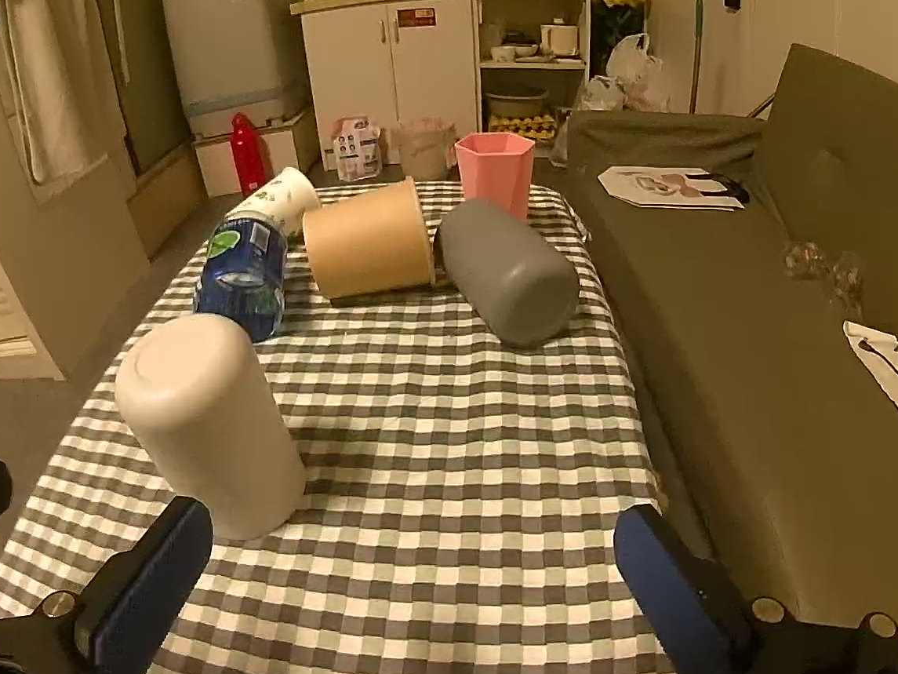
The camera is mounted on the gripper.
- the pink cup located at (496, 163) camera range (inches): 14.4
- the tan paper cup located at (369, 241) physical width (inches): 3.4
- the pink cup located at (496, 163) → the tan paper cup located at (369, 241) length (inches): 5.0
